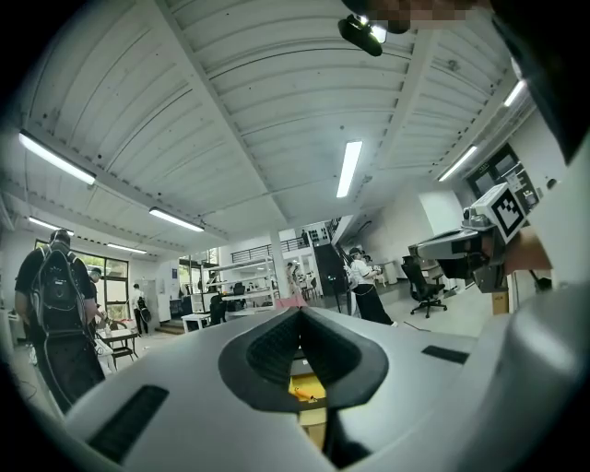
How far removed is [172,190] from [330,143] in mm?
2598

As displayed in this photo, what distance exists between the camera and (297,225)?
12.648 feet

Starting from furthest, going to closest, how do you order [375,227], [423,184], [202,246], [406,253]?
[375,227] > [202,246] > [406,253] > [423,184]

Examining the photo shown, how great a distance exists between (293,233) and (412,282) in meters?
3.833

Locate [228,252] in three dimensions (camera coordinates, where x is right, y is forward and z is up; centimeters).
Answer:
(-283.6, 535.8, -59.4)

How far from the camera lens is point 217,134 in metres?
1.255

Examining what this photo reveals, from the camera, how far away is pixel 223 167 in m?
1.748

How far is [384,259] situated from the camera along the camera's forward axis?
4428mm

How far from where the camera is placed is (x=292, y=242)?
16.217 feet

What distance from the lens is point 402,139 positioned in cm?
166.8

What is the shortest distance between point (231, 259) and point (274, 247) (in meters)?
2.576

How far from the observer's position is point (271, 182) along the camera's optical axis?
234.5 cm

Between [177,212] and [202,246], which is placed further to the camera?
[202,246]

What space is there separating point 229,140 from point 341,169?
142.1 cm

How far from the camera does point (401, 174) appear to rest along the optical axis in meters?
2.602

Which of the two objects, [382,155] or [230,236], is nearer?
[382,155]

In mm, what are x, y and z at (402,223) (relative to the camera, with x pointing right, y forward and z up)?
(2999, 3445, 405)
